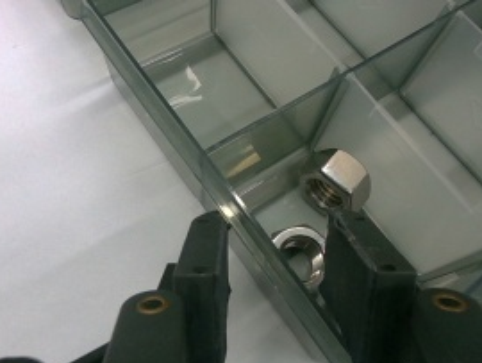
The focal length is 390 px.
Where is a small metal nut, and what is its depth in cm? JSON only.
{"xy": [336, 185], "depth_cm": 12.0}
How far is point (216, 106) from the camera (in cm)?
14.8
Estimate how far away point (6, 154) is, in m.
0.133
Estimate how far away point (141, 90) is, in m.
0.104
